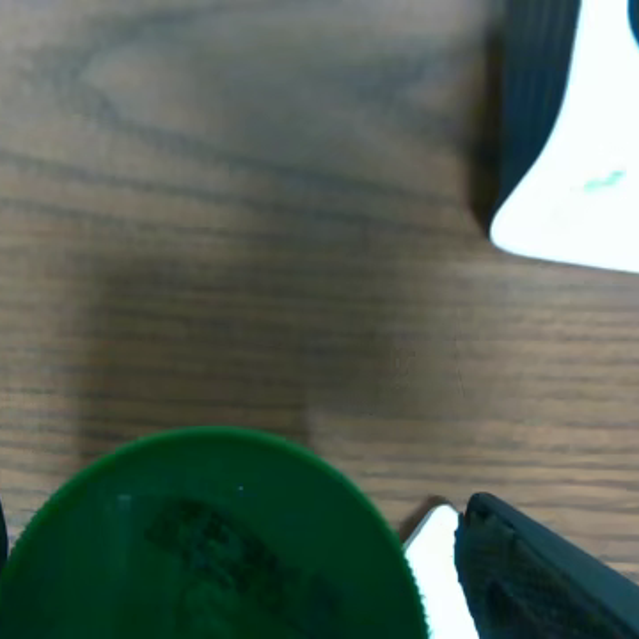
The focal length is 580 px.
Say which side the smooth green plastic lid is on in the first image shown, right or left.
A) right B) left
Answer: B)
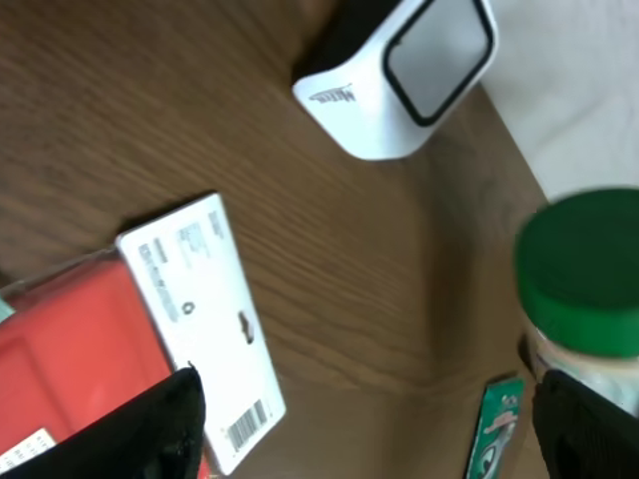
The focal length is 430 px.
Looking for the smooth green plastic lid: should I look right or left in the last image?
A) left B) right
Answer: B)
